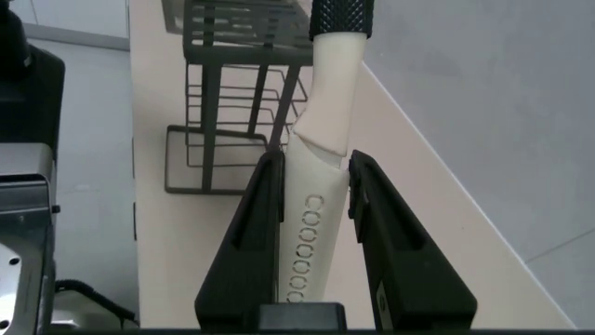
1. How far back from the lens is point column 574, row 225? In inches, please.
The z-distance from the camera to point column 574, row 225 is 17.6 inches.
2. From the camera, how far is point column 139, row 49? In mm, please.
Relative to the camera, point column 139, row 49 sits at a depth of 533 millimeters.
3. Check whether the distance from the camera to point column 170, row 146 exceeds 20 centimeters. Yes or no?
yes
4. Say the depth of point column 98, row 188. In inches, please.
Point column 98, row 188 has a depth from the camera of 46.5 inches.
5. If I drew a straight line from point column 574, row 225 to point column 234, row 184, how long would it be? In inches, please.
A straight line from point column 574, row 225 to point column 234, row 184 would be 19.5 inches long.
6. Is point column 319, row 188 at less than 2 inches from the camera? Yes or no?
no
